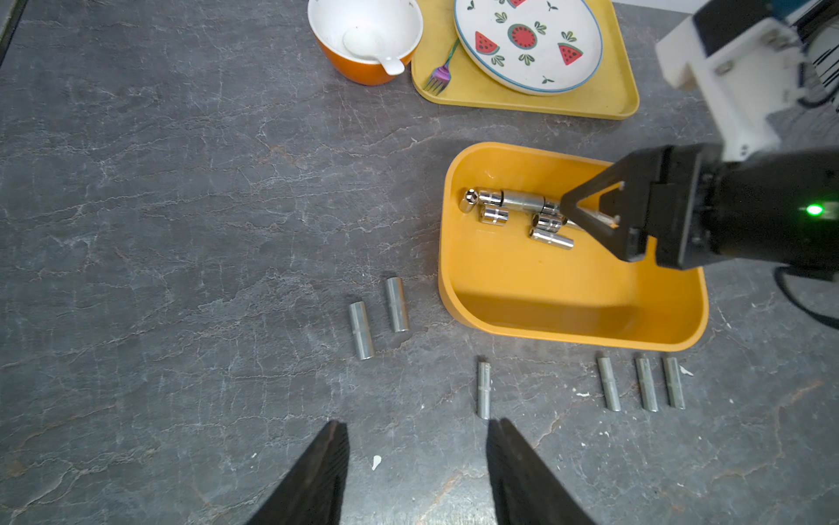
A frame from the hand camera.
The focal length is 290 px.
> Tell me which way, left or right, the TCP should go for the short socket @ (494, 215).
right
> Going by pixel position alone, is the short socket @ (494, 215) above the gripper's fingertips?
Yes.
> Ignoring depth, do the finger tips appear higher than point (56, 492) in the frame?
Yes.
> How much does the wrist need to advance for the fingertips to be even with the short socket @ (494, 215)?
23.3 cm forward.
